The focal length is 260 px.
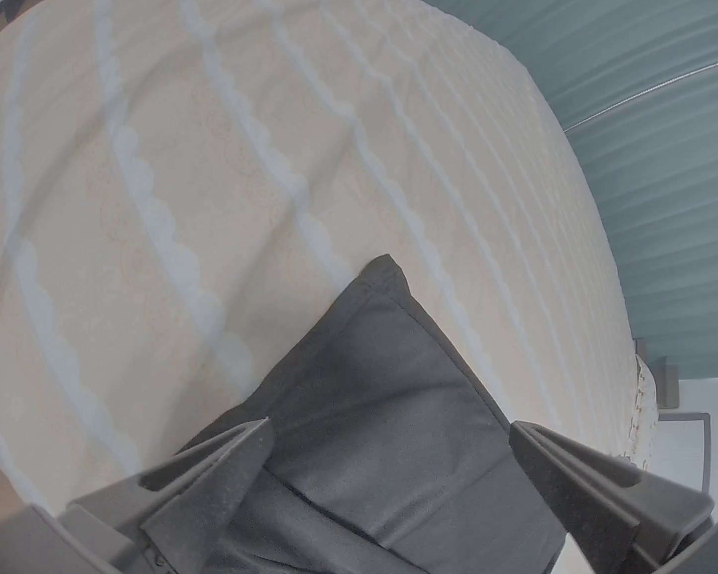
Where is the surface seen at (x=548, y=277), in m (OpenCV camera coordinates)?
(0.284, -0.018, 0.327)

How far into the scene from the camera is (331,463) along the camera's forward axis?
0.425 ft

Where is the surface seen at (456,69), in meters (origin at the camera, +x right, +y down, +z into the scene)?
(0.149, -0.363, 0.334)

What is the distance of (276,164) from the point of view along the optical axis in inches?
6.15

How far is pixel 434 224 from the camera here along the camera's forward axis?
0.217 metres

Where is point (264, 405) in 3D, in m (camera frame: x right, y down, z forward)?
(-0.051, 0.061, 0.125)

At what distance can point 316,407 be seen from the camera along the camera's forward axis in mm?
135

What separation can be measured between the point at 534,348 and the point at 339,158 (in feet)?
0.983

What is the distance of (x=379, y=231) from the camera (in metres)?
0.186

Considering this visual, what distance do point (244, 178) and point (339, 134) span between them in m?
0.083

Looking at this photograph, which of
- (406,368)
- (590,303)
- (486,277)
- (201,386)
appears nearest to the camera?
(201,386)

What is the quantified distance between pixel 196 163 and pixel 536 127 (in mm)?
740

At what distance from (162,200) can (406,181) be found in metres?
0.177

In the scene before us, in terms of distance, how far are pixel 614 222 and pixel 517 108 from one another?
1.050 metres

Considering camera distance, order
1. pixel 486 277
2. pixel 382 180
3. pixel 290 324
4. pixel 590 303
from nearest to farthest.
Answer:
pixel 290 324 < pixel 382 180 < pixel 486 277 < pixel 590 303

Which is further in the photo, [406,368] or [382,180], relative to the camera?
[382,180]

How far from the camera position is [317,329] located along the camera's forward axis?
0.150 m

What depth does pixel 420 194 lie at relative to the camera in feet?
0.712

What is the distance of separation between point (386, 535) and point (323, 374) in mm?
126

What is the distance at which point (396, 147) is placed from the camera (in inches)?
8.49

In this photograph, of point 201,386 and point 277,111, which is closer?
point 201,386

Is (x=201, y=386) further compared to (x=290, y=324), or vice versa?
(x=290, y=324)

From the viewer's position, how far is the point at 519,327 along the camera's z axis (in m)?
0.258
